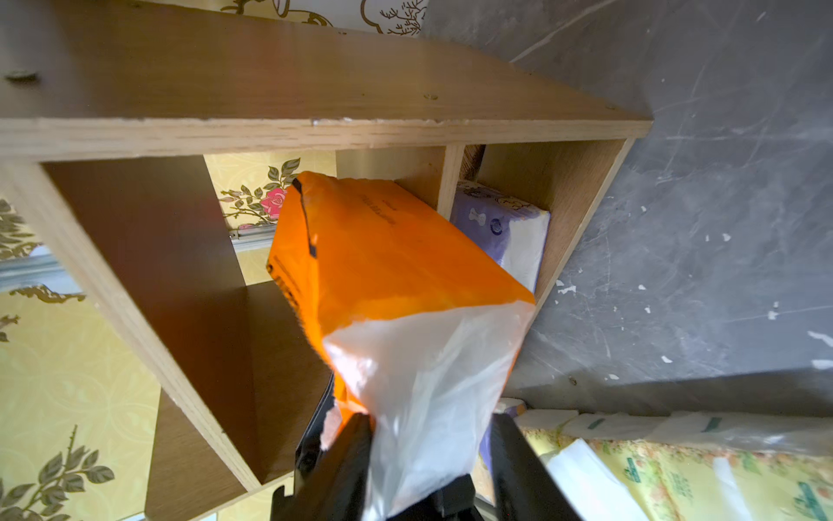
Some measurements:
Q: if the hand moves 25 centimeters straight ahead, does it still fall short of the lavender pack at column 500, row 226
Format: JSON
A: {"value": false}
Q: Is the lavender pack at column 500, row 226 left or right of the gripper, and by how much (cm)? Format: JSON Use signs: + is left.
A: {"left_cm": -6.6}
